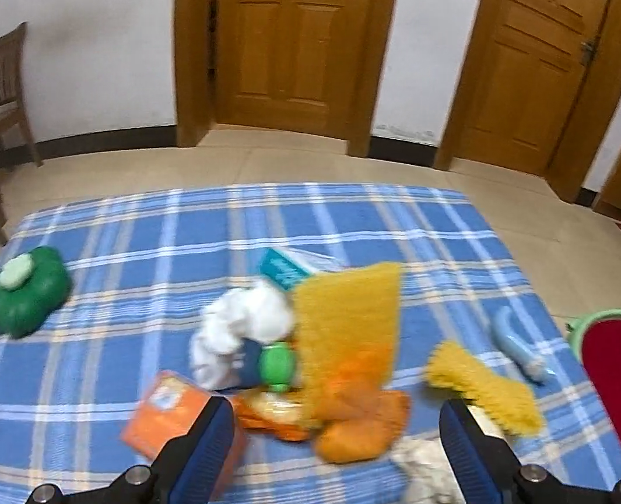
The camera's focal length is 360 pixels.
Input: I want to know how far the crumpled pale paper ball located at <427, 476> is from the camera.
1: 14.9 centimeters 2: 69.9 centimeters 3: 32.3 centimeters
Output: 1
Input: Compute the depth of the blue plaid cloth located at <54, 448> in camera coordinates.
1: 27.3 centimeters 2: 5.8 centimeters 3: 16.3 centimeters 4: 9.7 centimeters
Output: 3
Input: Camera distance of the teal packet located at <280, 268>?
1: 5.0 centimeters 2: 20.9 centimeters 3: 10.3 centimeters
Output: 2
